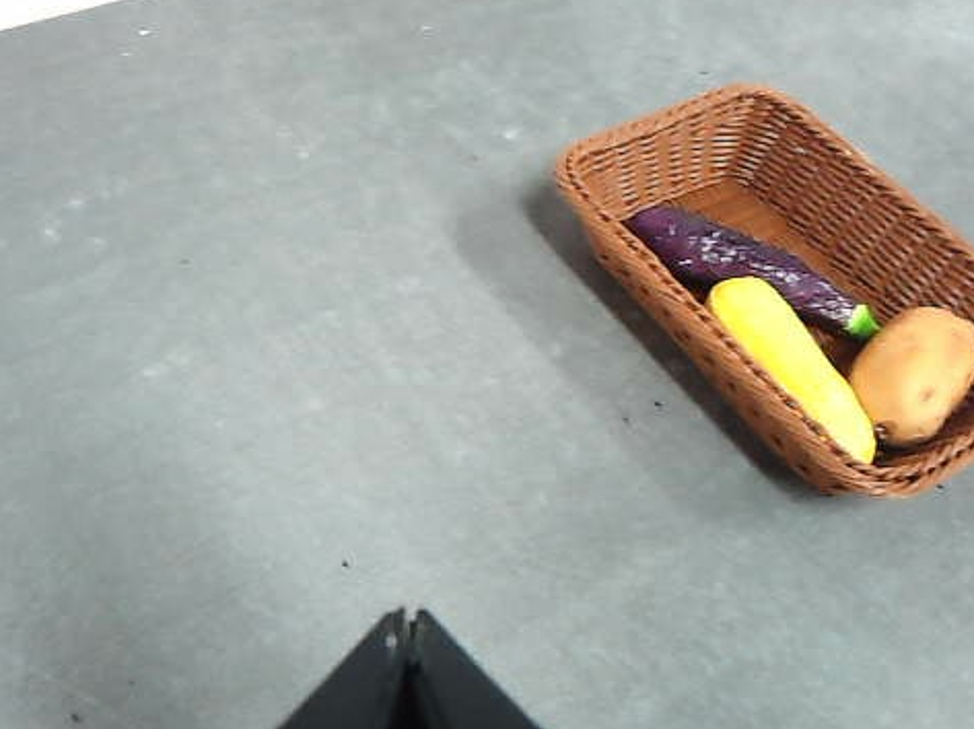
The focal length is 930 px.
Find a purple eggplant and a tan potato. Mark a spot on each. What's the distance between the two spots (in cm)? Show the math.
Purple eggplant: pixel (732, 264), depth ≈ 57.0 cm
Tan potato: pixel (917, 369), depth ≈ 50.6 cm
Difference across the image ≈ 10.4 cm
Depth difference = 57.0 - 50.6 = 6.4 cm
Total distance = sqrt(difference across the image^2 + depth difference^2) = sqrt(10.4^2 + 6.4^2) = 12.2 cm
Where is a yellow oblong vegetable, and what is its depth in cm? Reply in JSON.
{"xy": [787, 359], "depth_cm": 50.9}
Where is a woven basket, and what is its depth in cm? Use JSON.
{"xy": [670, 153], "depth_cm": 62.6}
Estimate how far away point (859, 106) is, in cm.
73.5
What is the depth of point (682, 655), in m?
0.470
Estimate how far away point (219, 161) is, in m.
0.650
